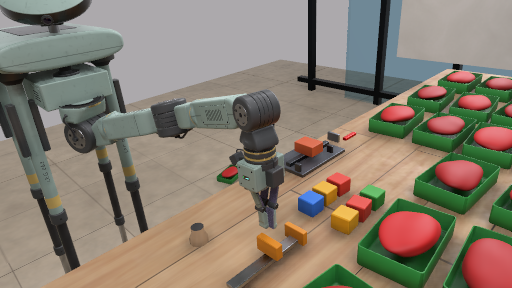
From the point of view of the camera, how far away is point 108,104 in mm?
1301

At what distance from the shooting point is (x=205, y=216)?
93.7cm

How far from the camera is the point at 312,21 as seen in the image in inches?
167.44

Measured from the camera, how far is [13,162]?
325.6 centimetres

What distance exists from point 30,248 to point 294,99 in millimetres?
3035

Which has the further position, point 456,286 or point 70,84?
point 70,84

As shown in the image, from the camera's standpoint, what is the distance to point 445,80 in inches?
69.52

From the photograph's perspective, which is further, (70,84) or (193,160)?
(193,160)

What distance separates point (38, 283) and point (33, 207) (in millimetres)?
832

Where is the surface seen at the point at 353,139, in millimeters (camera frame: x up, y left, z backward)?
(16, -342, -1295)

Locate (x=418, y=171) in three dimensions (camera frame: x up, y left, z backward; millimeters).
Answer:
(-80, -473, -1074)

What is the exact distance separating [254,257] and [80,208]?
2.125 m

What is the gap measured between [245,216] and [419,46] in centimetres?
315.7

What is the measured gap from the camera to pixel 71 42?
1.070 m

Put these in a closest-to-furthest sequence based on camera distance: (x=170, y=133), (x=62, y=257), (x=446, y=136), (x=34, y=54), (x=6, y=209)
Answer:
(x=170, y=133), (x=34, y=54), (x=446, y=136), (x=62, y=257), (x=6, y=209)

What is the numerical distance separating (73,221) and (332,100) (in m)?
2.943

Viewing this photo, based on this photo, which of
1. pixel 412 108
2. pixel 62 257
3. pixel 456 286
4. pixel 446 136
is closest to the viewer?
pixel 456 286

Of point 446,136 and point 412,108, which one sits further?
point 412,108

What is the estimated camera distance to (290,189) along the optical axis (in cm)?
102.7

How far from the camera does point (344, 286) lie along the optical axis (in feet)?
2.084

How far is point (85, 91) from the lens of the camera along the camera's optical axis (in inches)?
44.27

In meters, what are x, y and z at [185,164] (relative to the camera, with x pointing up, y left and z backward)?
(-0.168, 0.579, -3.027)

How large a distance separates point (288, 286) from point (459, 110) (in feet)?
3.388
